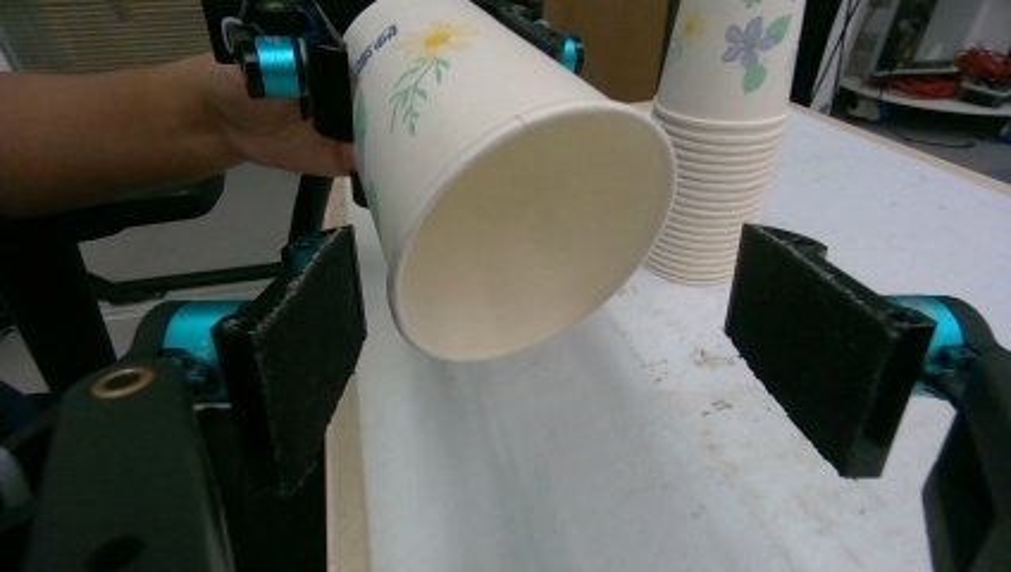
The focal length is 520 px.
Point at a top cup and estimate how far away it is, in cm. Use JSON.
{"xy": [730, 51], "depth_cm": 24.6}
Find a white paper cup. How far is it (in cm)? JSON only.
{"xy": [454, 91], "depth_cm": 10.0}
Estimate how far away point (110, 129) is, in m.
0.29
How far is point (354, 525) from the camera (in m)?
0.20
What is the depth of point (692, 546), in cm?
18.7
